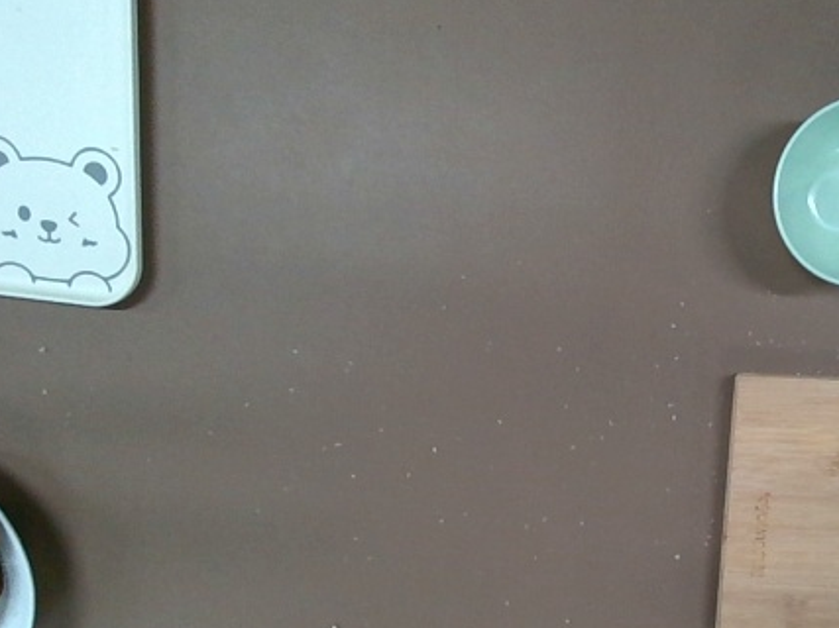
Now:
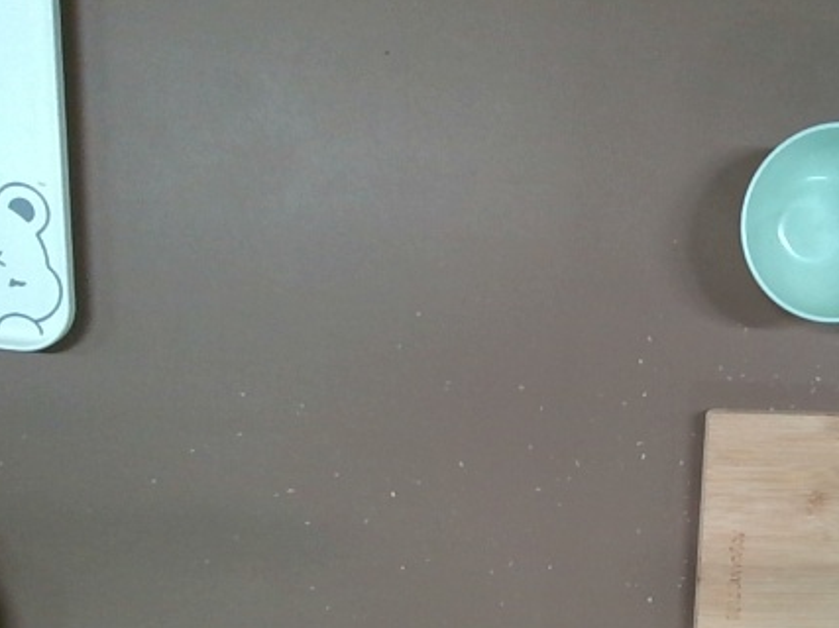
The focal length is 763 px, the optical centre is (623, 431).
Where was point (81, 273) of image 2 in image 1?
[149, 234]
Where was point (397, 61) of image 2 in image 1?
[449, 36]
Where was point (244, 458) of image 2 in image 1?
[295, 412]
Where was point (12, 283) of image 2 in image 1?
[85, 243]
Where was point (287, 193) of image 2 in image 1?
[342, 160]
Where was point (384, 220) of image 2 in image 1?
[432, 187]
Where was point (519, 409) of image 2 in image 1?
[556, 369]
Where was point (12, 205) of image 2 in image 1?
[87, 168]
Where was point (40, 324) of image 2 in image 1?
[109, 282]
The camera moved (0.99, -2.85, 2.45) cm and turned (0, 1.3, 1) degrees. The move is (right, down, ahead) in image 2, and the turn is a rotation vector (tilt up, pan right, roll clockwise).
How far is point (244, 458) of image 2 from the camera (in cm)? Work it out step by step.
In image 1: (295, 412)
Lens distortion: small
With the camera's turn undone = (295, 412) rotated by (0, -1.3, -1) degrees = (274, 418)
Parallax in y = 418 - 458 = -40 px
Pixels from centre = 418 - 431 = -13 px
Depth = (focal length * move down - pixels from centre * move ahead) / parallax = (763 * (-2.85) - (-13) * 2.45) / (-40) = (-2174.55 - (-31.85)) / (-40) = -2142.7 / (-40) = 53.6 cm
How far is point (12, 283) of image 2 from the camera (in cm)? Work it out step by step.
In image 1: (85, 243)
Lens distortion: too large to triangulate
Estimated depth ~ 51.4 cm
